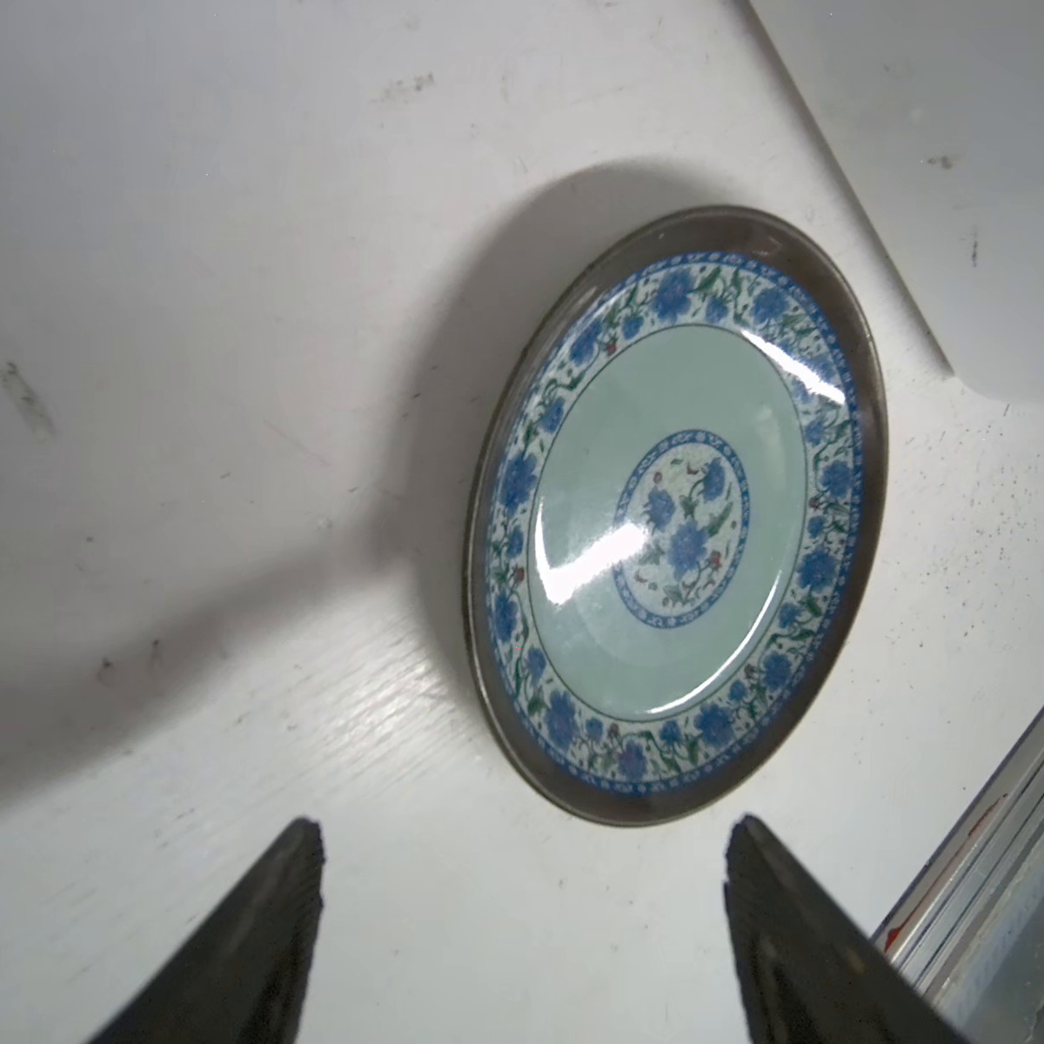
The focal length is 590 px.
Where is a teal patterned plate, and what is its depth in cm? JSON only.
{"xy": [679, 491], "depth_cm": 16.5}
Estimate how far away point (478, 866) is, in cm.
15.6
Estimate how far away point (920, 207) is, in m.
0.16
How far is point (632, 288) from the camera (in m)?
0.13
